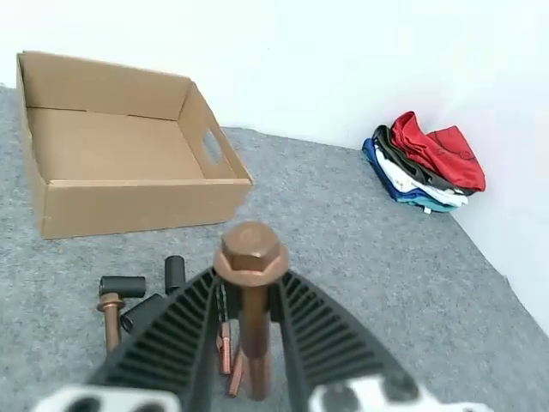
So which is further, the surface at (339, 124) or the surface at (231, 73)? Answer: the surface at (339, 124)
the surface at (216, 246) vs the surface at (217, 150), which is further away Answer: the surface at (217, 150)
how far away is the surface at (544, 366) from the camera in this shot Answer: 548 mm
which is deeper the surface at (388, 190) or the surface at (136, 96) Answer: the surface at (388, 190)
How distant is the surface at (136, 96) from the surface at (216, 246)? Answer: 219 mm
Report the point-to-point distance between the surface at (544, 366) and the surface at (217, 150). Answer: 548 mm
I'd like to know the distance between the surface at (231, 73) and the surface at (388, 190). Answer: 339 mm
